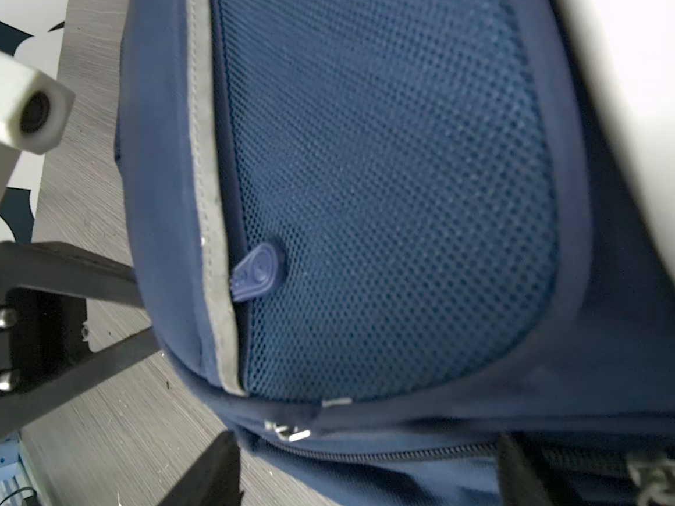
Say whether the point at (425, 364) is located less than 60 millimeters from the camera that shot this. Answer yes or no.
No
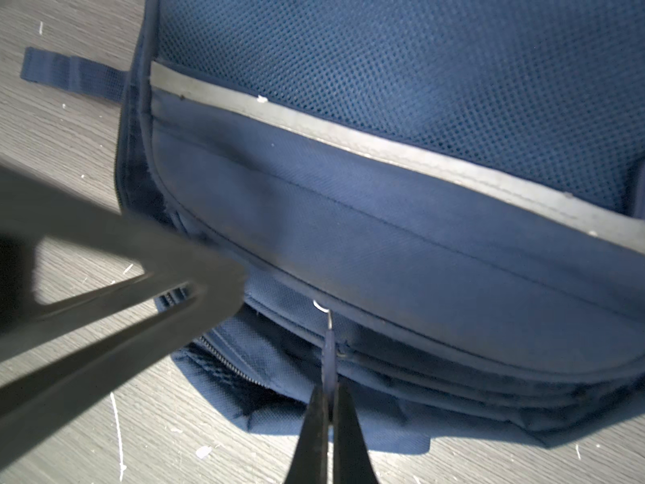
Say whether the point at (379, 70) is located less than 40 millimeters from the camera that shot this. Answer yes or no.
No
